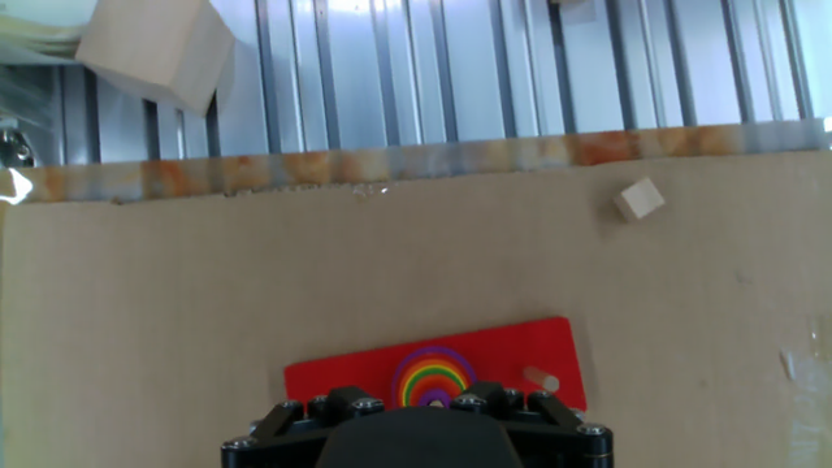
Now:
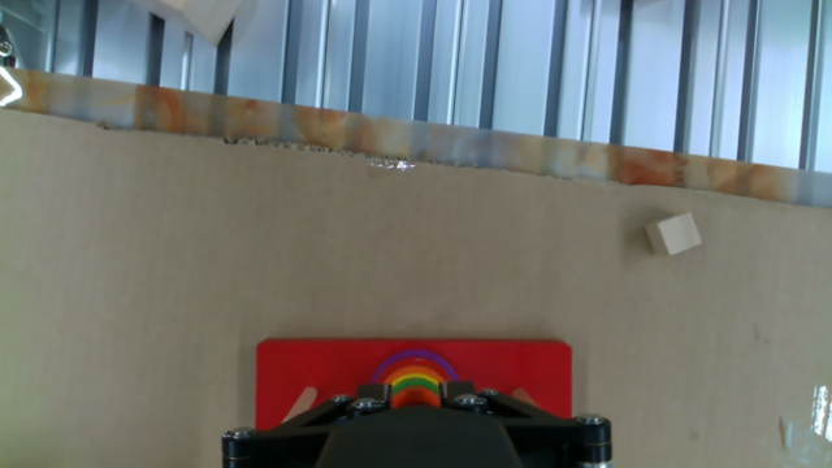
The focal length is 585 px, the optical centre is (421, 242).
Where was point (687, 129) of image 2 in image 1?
[632, 108]
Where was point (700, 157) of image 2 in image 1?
[649, 130]
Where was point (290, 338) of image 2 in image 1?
[311, 361]
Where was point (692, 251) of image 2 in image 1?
[658, 212]
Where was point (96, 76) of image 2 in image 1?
[104, 161]
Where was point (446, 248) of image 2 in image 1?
[438, 253]
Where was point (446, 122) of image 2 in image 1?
[417, 143]
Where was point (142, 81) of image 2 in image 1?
[145, 158]
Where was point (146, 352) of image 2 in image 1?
[183, 398]
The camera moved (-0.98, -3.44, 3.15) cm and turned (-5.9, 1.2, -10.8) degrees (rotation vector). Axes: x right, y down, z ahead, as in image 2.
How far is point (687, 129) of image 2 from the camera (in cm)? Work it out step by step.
Match in image 1: (632, 108)
Lens distortion: small
Without the rotation = (632, 108) rotated by (5.9, -1.2, 10.8) degrees = (651, 87)
Shift in y = 87 - 129 = -42 px
Pixels from centre = 87 - 242 = -155 px
Depth = (focal length × move down - pixels from centre × move ahead) / shift = (585 × (-3.44) - (-155) × 3.15) / (-42) = (-2012.4 - (-488.25)) / (-42) = -1524.15 / (-42) = 36.3 cm
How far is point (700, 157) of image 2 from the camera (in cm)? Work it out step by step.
Match in image 1: (649, 130)
Lens distortion: small
Without the rotation = (649, 130) rotated by (5.9, -1.2, 10.8) degrees = (663, 112)
Shift in y = 112 - 157 = -45 px
Pixels from centre = 112 - 242 = -130 px
Depth = (focal length × move down - pixels from centre × move ahead) / shift = (585 × (-3.44) - (-130) × 3.15) / (-45) = (-2012.4 - (-409.5)) / (-45) = -1602.9 / (-45) = 35.6 cm
